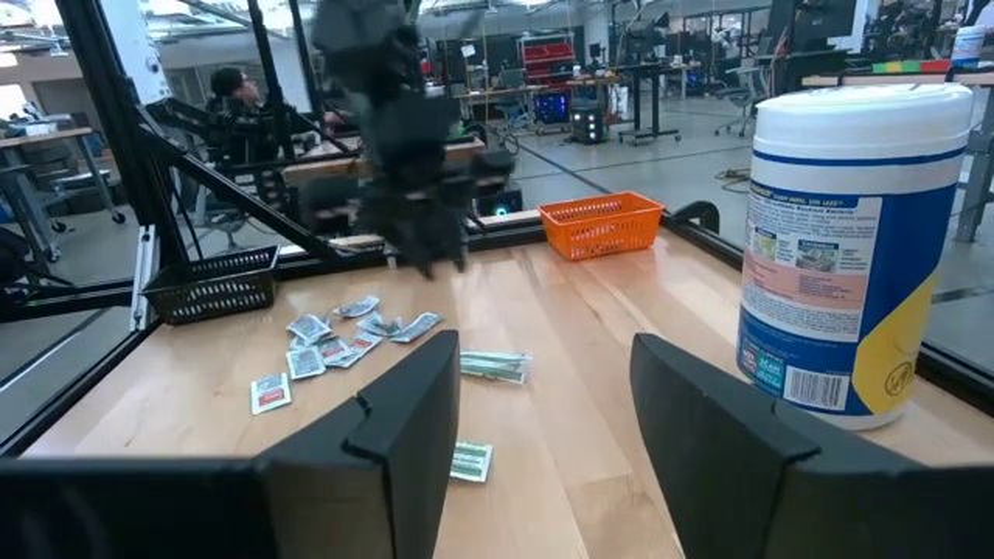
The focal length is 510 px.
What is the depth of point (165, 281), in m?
0.66
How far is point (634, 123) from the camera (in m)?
4.64
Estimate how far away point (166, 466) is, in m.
0.04
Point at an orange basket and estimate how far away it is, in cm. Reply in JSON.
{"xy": [598, 225], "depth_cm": 67.9}
